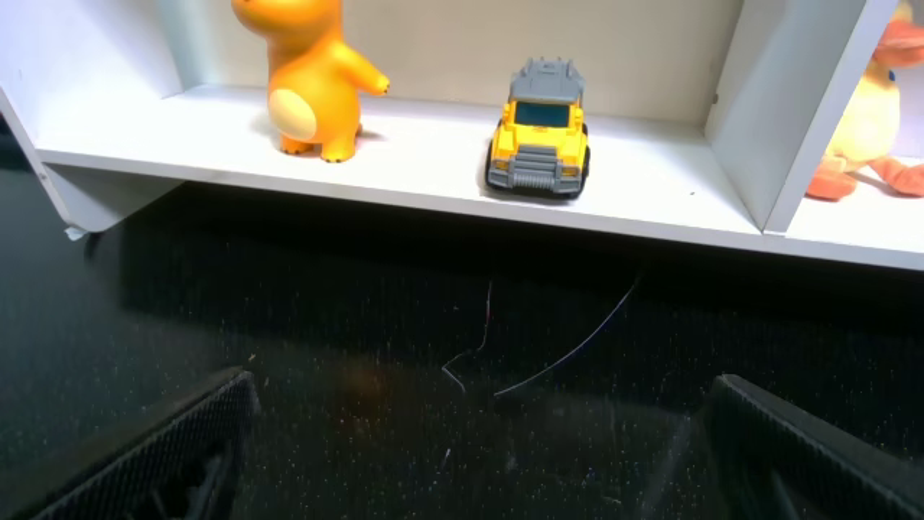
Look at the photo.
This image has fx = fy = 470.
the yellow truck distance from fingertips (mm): 211
